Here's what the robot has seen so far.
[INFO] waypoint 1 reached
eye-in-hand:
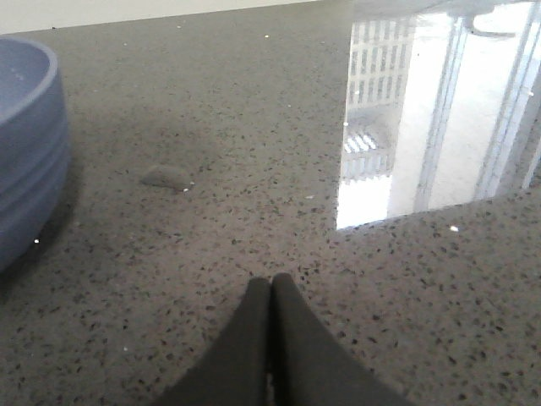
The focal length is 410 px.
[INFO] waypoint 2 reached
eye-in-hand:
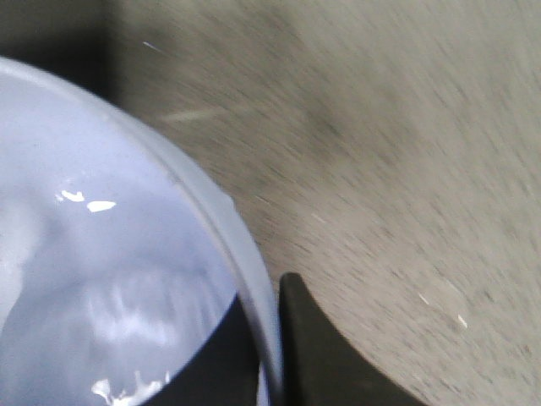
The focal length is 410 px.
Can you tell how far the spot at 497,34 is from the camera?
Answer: Depth: 25.6 cm.
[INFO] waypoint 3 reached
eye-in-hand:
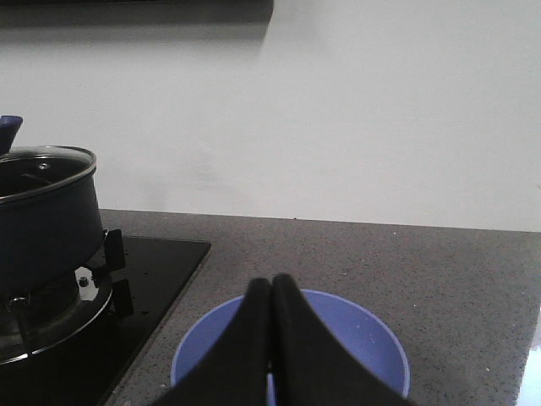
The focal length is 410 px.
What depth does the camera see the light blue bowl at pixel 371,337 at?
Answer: 30.4 cm or so.
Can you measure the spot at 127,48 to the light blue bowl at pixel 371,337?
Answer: I get 51.1 cm.
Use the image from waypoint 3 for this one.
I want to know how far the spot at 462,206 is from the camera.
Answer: Maybe 59.4 cm.
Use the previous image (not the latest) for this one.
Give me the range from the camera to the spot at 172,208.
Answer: 14.3 cm from the camera.
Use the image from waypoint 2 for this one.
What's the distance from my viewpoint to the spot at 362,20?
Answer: Approximately 28.0 cm.
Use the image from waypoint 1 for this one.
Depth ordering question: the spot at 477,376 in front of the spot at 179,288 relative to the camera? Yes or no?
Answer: yes
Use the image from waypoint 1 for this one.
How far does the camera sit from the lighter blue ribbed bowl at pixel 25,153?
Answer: Maybe 13.6 cm.
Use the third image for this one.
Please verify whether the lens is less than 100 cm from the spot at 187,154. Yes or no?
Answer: yes
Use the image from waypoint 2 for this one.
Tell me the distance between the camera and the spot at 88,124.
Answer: Roughly 13.5 cm.
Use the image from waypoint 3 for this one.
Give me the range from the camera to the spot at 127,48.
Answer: Approximately 59.5 cm.
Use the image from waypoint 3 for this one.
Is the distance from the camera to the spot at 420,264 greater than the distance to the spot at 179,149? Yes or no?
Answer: no
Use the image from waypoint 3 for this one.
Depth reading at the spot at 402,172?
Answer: Roughly 59.1 cm from the viewpoint.
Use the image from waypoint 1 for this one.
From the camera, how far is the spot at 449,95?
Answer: It's about 30.5 cm away.
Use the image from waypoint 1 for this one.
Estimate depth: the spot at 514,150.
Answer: I'd estimate 24.2 cm.
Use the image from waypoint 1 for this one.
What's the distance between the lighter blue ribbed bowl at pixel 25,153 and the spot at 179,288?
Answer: I'd say 7.4 cm.
